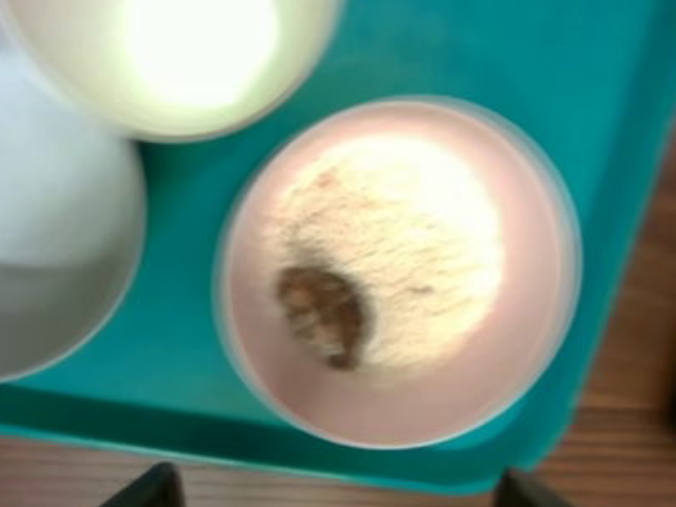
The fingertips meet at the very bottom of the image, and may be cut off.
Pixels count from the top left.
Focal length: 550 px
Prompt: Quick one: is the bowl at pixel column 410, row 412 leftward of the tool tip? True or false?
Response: false

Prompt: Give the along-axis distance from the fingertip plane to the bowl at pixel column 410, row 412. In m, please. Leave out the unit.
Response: 0.122

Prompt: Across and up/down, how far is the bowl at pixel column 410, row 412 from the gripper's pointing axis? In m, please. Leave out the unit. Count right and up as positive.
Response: [0.031, -0.073]

